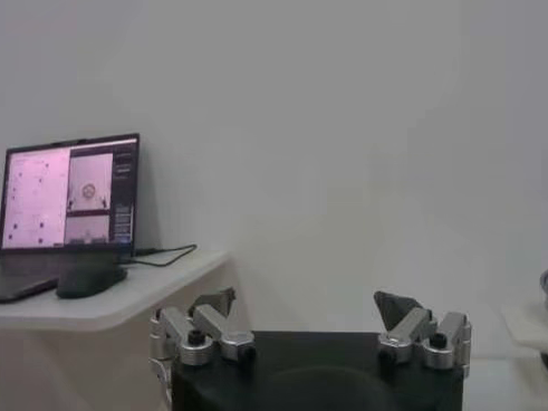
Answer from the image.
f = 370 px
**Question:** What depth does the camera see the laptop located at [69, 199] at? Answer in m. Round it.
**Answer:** 0.80 m

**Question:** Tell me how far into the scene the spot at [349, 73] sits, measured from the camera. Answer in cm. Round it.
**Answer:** 66 cm

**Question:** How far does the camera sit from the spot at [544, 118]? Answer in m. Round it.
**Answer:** 0.58 m

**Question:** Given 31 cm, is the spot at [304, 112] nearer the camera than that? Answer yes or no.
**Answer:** No

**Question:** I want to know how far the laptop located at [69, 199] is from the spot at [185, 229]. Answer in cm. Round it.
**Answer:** 26 cm

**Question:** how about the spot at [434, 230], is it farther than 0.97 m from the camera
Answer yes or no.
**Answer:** No

